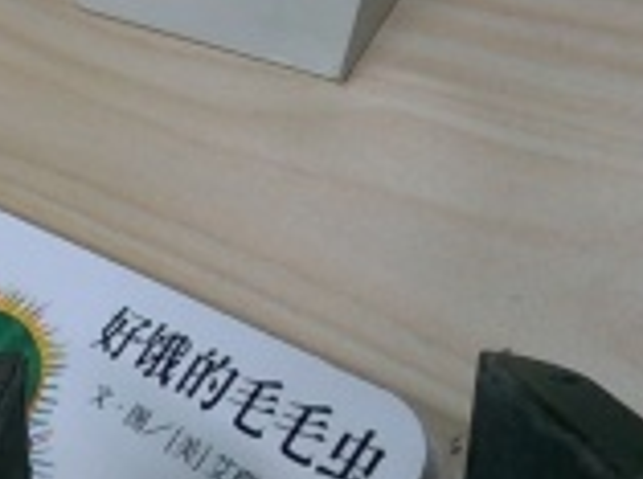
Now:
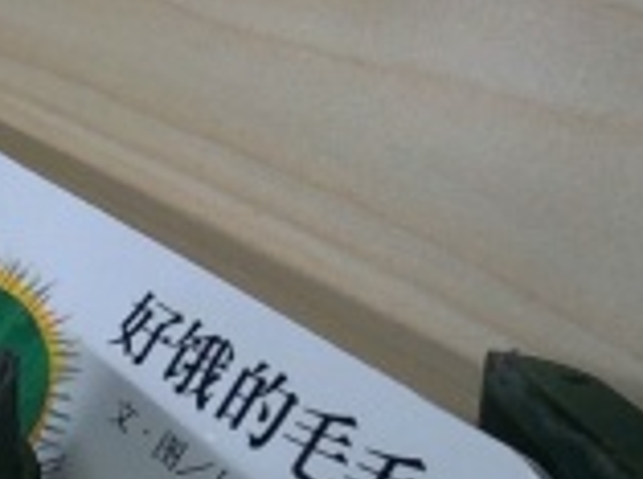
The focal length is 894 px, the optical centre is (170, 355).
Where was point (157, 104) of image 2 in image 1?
[140, 197]
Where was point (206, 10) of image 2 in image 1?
[180, 128]
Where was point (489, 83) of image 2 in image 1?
[395, 190]
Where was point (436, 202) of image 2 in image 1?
[358, 273]
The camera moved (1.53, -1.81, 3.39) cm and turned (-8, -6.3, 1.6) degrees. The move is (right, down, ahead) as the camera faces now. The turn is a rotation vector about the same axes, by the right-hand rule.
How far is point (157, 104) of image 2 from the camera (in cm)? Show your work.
Match in image 1: (140, 197)
Lens distortion: small
Without the rotation = (140, 197) rotated by (8, 6.3, -1.6) degrees = (233, 63)
Shift in x = 233 − 157 = 76 px
Pixels from centre = 233 − 170 = 63 px
Depth = (focal length × move right − pixels from centre × move ahead) / shift = (894 × 1.53 − 63 × 3.39) / 76 = (1367.82 − 213.57) / 76 = 1154.25 / 76 = 15.2 cm
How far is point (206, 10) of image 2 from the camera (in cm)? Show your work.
Match in image 1: (180, 128)
Lens distortion: small
Without the rotation = (180, 128) rotated by (8, 6.3, -1.6) degrees = (273, -15)
Shift in x = 273 − 206 = 67 px
Pixels from centre = 273 − 170 = 103 px
Depth = (focal length × move right − pixels from centre × move ahead) / shift = (894 × 1.53 − 103 × 3.39) / 67 = (1367.82 − 349.17) / 67 = 1018.65 / 67 = 15.2 cm
